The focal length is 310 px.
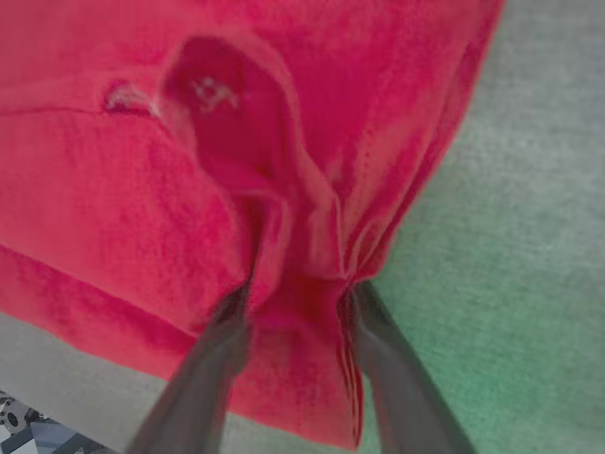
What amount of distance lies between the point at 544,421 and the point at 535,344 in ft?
0.084

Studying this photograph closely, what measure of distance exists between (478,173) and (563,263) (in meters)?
0.032

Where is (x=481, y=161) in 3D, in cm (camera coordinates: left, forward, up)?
(-4.5, 7.9, 1.7)

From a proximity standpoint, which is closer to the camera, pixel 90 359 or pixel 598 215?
pixel 598 215

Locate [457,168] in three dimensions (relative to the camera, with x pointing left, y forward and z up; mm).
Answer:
(-40, 81, 15)

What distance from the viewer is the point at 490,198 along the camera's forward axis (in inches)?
3.16

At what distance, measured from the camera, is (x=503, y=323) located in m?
0.086

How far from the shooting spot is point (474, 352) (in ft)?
0.295

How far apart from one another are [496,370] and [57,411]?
0.200 meters

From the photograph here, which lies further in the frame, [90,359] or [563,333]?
[90,359]

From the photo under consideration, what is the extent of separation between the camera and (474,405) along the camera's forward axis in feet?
0.306

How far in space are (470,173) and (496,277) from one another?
29mm

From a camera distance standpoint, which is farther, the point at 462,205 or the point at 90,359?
the point at 90,359

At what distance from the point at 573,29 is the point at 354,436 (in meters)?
0.129

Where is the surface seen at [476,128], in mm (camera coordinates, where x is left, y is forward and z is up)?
(-43, 78, 24)

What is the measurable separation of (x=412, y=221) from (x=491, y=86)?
0.038 metres

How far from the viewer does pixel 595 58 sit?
0.070m

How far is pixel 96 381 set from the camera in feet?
0.450

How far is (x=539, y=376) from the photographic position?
0.285ft

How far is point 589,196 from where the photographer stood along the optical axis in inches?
2.96

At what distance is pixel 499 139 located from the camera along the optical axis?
77 mm
